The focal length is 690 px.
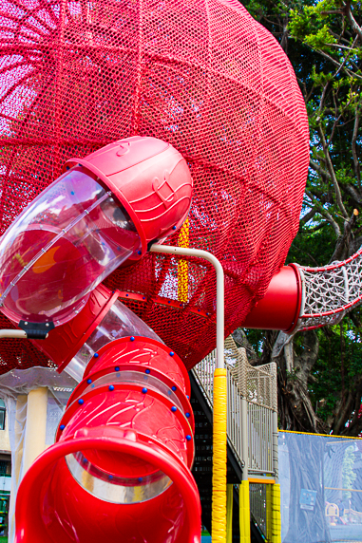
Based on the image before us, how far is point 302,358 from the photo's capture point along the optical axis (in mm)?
18866

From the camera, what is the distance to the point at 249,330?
69.8 feet

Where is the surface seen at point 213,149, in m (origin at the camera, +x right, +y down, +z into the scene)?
(0.24, -0.92, 5.20)

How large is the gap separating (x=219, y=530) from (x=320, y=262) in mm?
16248

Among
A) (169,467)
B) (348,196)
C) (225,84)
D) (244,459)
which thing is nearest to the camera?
(169,467)

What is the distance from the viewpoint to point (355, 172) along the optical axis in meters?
18.3

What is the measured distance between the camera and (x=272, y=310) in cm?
797

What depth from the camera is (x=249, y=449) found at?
1133 centimetres

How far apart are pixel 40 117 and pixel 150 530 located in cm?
293

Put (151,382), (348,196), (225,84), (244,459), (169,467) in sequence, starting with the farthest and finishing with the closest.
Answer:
1. (348,196)
2. (244,459)
3. (225,84)
4. (151,382)
5. (169,467)

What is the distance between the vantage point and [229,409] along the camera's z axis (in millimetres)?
11299

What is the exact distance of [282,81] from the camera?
609 centimetres

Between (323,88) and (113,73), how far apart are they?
13.7 metres

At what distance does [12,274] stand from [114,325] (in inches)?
38.0

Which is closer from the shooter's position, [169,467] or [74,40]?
[169,467]

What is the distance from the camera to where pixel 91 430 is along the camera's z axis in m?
3.57

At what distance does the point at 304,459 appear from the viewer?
40.8 feet

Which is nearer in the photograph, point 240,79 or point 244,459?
point 240,79

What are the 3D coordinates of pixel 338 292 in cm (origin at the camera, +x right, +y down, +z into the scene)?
(210, 29, 939)

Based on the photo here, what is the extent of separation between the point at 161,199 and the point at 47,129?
1.13 metres

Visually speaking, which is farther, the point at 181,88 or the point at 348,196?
the point at 348,196

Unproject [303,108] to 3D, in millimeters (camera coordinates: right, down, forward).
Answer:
(1108, -1481, 6367)

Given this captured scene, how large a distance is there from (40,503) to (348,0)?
14.6m
